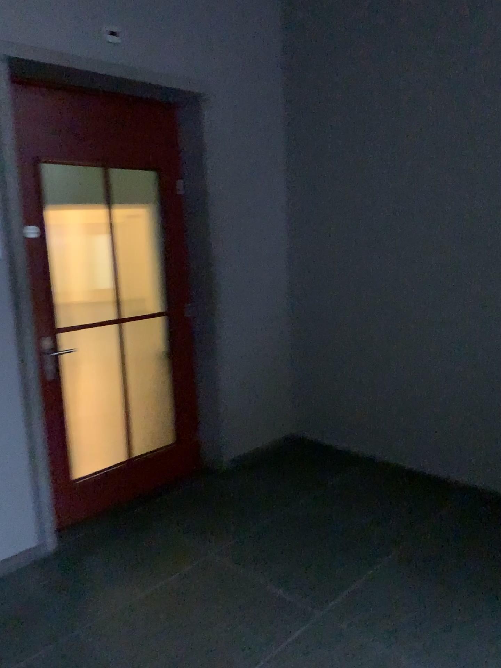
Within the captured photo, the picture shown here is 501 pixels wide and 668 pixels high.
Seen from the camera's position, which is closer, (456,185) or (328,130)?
(456,185)

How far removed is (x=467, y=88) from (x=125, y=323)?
7.49 feet

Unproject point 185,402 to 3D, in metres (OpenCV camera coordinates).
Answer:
(-0.42, 0.49, 3.63)

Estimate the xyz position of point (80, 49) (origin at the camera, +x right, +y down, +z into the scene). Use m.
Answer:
(-0.84, -1.37, 2.75)

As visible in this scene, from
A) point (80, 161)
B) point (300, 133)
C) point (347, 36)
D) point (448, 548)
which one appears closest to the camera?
point (448, 548)

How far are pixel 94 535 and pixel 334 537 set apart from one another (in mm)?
1270

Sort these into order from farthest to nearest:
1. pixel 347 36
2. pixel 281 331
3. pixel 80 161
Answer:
1. pixel 281 331
2. pixel 347 36
3. pixel 80 161

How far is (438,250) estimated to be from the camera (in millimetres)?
3166

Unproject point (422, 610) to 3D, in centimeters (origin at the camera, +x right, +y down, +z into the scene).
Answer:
(72, 118, 230)

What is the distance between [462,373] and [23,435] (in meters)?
2.36

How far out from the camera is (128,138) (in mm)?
3188

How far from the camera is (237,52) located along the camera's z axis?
139 inches

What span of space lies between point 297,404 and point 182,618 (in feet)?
6.66

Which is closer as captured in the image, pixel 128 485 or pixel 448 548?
pixel 448 548

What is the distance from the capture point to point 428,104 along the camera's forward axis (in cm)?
309

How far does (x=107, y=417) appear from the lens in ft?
10.7

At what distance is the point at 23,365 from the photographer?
8.79 feet

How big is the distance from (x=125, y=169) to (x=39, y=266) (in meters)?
0.79

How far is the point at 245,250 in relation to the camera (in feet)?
12.4

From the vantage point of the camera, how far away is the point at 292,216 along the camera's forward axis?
153 inches

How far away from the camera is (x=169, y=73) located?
315 cm

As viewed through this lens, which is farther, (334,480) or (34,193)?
(334,480)

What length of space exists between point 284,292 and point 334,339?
53 cm
